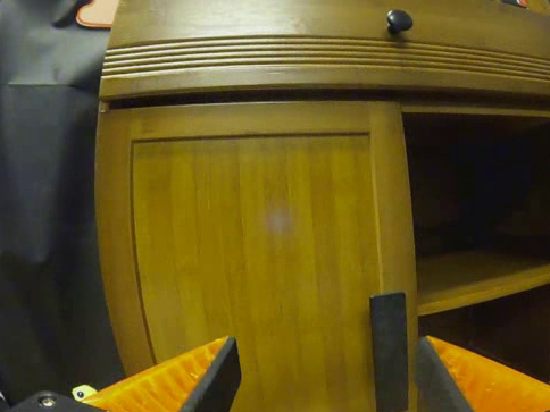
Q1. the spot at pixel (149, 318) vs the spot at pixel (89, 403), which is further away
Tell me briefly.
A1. The spot at pixel (149, 318) is farther.

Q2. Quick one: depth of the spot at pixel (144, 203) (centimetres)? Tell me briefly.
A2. I'd estimate 27.5 centimeters.

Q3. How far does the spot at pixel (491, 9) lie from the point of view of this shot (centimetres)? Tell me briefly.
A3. Roughly 29.5 centimeters.

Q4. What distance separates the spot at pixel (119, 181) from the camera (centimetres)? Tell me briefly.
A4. Close to 27.1 centimeters.

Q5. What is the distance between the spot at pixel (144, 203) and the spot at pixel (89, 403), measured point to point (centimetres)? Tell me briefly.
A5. Straight line: 20.4 centimeters.

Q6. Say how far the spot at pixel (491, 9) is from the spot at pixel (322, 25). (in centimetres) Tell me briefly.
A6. About 21.0 centimeters, straight-line.

